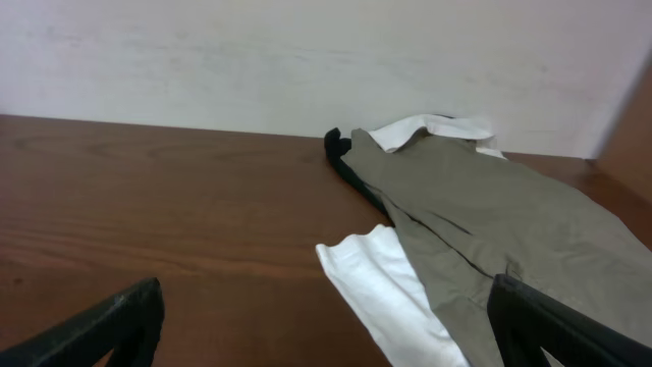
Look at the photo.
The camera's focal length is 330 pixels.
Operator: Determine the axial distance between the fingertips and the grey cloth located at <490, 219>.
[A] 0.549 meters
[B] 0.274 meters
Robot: B
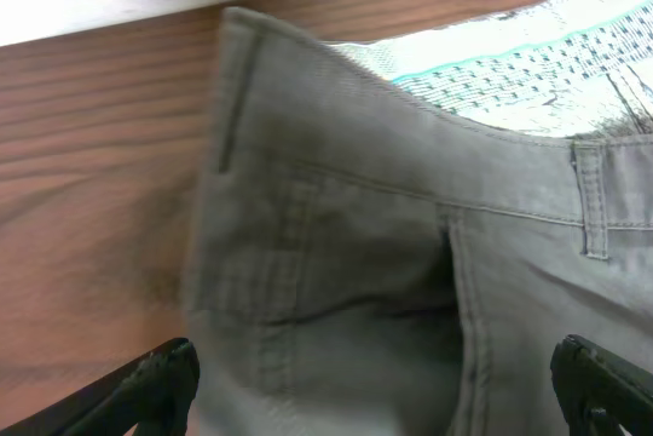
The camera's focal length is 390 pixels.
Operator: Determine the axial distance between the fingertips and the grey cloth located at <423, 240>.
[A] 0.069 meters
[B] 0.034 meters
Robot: A
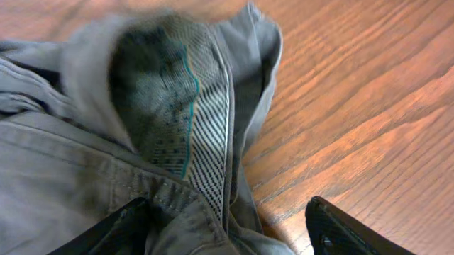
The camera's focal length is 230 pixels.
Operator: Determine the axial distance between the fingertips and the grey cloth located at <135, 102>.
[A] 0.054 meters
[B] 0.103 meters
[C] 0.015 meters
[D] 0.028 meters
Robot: B
